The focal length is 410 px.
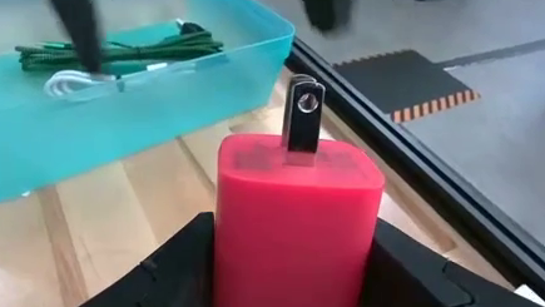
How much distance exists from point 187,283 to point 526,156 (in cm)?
218.4

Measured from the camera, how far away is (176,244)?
0.08 metres

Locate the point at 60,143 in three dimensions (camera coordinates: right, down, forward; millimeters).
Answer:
(-131, -6, 244)

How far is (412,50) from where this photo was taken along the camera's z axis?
249.1 cm

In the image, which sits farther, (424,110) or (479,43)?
(479,43)

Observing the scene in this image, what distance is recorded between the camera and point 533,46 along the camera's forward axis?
2862 millimetres

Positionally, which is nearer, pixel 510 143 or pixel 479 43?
pixel 510 143

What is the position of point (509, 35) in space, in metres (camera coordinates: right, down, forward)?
(1.623, -0.808, 2.902)

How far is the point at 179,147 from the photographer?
30.3cm

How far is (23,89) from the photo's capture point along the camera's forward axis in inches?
12.64

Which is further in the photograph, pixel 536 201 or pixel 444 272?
pixel 536 201

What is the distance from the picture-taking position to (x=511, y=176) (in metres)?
1.79

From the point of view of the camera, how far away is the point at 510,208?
163.2cm

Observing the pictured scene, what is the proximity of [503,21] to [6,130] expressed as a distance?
3.53m

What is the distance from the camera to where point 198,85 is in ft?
0.96

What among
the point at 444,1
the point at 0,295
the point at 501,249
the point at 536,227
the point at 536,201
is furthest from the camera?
the point at 444,1

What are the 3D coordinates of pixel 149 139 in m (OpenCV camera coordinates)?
(-0.090, -0.010, 0.293)

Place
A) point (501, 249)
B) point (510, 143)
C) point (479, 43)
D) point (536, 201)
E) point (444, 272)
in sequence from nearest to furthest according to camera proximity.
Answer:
point (444, 272) < point (501, 249) < point (536, 201) < point (510, 143) < point (479, 43)

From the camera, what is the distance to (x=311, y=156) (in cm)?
9.1

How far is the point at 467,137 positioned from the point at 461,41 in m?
1.05

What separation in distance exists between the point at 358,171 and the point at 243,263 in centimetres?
3.1

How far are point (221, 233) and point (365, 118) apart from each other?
273 mm

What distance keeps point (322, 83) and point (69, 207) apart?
0.23 m
